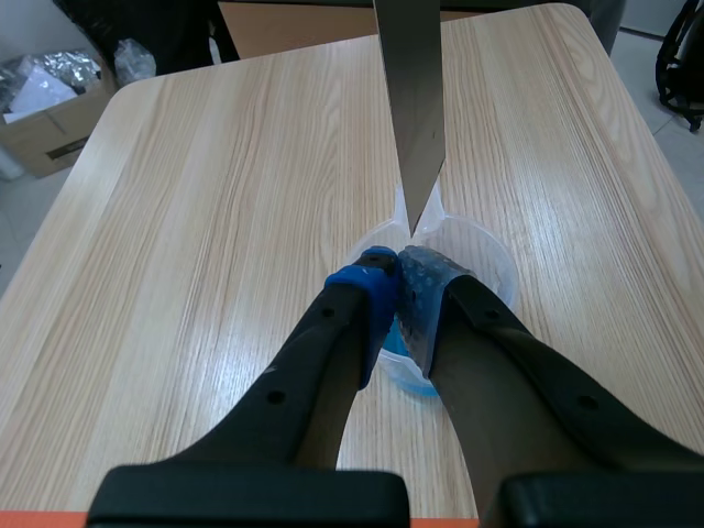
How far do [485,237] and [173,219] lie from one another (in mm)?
312

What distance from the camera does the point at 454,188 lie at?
373mm

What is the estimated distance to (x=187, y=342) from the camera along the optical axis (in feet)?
1.102

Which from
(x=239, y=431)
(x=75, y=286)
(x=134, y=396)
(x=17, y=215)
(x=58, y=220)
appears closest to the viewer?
(x=239, y=431)

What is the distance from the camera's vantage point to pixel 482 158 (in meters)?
0.387

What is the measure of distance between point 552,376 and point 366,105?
44.2 cm

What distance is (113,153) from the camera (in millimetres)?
507

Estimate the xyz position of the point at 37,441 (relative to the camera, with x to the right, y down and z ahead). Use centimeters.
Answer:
(-23.2, 12.4, 31.2)

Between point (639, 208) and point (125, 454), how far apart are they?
41.3 centimetres

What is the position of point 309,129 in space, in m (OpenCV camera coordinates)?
(-0.049, -0.152, 0.460)

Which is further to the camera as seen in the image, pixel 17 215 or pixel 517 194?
pixel 17 215

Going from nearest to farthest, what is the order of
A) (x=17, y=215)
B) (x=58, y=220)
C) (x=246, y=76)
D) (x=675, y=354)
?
(x=675, y=354), (x=58, y=220), (x=246, y=76), (x=17, y=215)

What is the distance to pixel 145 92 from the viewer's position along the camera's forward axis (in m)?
0.574

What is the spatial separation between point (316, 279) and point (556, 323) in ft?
0.583

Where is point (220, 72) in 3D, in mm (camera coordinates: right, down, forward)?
(-179, -265, 569)

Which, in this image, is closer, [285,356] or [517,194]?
[285,356]

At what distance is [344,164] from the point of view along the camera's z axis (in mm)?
417

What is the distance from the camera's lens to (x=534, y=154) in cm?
37.9

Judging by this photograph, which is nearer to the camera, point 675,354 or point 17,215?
point 675,354

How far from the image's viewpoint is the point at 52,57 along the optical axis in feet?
6.038

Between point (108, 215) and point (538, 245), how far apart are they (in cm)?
41.3

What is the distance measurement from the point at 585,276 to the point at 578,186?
0.290 feet

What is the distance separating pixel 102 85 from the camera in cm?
173.3
